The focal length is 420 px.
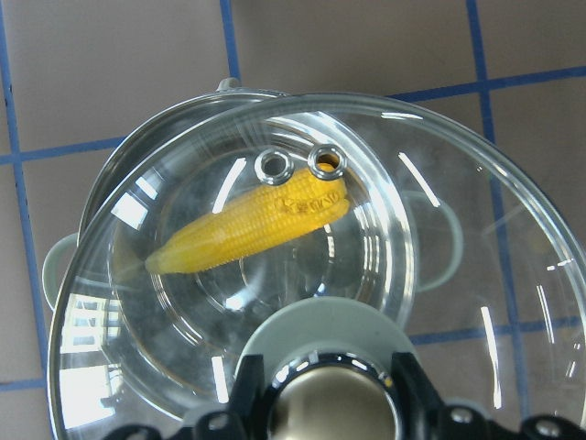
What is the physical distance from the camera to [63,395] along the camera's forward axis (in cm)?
18.8

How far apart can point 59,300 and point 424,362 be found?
1.136ft

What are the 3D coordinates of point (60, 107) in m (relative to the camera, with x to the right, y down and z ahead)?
(-0.249, -0.115, 0.441)

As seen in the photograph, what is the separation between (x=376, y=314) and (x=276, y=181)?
99 millimetres

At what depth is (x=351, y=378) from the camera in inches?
5.10

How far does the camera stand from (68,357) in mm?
191

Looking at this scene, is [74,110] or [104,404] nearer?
[104,404]

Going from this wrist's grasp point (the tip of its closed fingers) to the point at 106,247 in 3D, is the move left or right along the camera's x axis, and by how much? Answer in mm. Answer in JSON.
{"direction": "left", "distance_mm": 100}

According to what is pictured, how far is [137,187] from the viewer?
19.6 cm

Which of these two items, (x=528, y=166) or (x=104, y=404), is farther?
(x=528, y=166)

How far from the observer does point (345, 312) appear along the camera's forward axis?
6.12 inches

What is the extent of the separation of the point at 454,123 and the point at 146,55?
0.352 metres

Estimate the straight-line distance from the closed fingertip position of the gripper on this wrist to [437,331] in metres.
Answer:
0.294

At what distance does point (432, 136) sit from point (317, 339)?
0.373 feet

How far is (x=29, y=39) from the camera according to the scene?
44.2 centimetres

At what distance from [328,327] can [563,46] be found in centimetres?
40.6

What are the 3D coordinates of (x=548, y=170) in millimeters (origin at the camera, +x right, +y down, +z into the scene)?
(242, -45, 407)

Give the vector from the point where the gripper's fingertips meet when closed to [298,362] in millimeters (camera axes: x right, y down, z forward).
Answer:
(-11, -14, -25)

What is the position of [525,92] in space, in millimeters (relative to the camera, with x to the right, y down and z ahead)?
(219, -121, 407)

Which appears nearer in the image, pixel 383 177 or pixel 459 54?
pixel 383 177

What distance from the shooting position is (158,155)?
0.636ft

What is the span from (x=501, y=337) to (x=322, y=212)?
25.8 centimetres

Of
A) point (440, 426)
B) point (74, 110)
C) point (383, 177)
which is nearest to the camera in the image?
point (440, 426)

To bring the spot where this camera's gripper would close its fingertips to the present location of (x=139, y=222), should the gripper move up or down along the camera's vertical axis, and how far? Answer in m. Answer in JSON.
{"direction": "up", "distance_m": 0.058}

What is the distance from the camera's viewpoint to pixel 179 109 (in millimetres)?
307

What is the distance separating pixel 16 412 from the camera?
0.453 metres

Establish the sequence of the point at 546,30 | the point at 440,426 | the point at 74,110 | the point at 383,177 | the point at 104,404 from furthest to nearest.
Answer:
the point at 74,110 → the point at 546,30 → the point at 383,177 → the point at 104,404 → the point at 440,426
